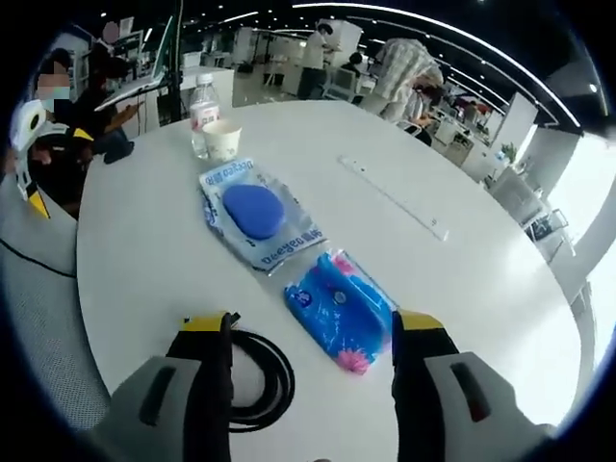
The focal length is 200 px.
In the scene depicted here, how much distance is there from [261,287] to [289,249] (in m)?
0.06

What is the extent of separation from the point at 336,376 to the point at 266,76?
5560 mm

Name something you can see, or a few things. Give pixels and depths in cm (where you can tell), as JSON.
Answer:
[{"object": "coiled black cable", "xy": [255, 380]}, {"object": "clear plastic water bottle", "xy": [202, 111]}, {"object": "white paper cup", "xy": [221, 141], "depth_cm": 29.4}, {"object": "bright blue soft pack", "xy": [339, 308], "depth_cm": 20.8}]

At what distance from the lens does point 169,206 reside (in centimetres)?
27.0

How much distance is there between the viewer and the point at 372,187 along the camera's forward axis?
1.347 ft

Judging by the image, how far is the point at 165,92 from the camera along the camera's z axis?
3.627ft

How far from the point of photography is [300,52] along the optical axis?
330.4 centimetres

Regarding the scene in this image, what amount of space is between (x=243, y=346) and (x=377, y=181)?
406 mm

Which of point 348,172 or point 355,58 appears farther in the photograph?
point 355,58

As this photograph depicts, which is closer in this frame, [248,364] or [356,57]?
[248,364]

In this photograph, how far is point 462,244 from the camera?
0.35m

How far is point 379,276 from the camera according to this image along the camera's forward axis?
10.44 inches

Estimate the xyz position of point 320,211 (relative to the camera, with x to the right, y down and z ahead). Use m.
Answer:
(0.014, -0.026, 0.328)

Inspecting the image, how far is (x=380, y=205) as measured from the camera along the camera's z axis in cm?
37.4

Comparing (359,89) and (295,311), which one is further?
(359,89)

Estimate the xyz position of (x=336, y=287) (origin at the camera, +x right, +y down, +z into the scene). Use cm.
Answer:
(2.7, 6.4, 21.1)

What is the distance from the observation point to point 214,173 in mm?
302

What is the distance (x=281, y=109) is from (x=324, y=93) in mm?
2469
